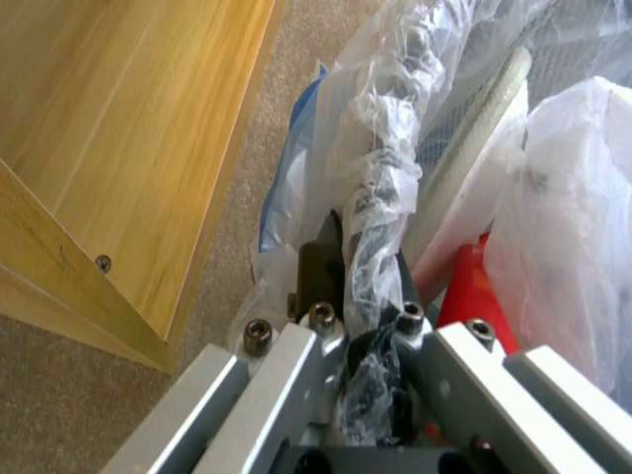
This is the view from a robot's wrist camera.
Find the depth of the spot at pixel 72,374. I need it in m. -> approximately 0.341 metres
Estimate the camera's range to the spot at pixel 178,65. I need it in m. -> approximately 0.388 metres
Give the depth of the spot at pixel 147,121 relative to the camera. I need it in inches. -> approximately 13.8 inches
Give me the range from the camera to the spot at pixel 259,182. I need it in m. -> approximately 0.467 metres
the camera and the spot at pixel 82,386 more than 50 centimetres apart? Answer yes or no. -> no
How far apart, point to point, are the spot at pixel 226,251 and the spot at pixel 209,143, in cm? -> approximately 11.4 centimetres
